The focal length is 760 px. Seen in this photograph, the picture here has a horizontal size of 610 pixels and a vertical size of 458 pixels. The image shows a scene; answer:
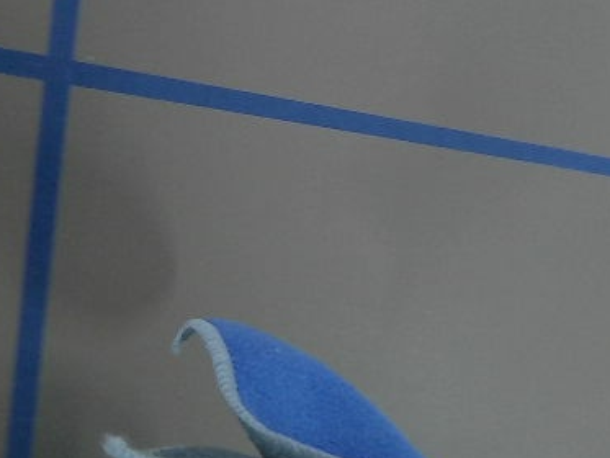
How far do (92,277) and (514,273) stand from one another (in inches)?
8.29

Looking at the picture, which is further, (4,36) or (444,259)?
(444,259)

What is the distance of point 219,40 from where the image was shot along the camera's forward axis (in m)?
0.33

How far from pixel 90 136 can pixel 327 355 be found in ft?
0.49

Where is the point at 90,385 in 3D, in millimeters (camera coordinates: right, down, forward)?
(-91, 67, 336)

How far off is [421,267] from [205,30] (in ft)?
0.50

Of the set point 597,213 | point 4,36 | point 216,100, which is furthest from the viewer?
point 597,213

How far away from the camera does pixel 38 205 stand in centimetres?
31.9

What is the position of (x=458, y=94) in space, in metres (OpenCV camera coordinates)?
(0.076, -0.067, 0.371)

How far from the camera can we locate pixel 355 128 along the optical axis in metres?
0.36

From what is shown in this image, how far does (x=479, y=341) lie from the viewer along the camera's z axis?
0.40m

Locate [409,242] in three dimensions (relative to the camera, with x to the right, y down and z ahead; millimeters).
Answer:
(52, 7, 374)

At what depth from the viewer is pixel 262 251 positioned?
0.35m

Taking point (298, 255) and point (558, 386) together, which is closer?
point (298, 255)

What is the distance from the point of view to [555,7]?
1.252 feet

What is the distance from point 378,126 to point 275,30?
0.07m

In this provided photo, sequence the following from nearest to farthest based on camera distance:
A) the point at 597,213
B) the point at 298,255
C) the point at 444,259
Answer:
1. the point at 298,255
2. the point at 444,259
3. the point at 597,213

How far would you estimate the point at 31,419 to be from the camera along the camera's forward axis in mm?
331

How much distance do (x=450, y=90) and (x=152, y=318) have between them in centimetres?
17.7

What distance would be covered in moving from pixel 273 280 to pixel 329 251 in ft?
0.10

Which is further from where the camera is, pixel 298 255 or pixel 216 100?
pixel 298 255

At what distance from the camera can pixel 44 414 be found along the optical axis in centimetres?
33.2

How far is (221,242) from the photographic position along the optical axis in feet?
1.13
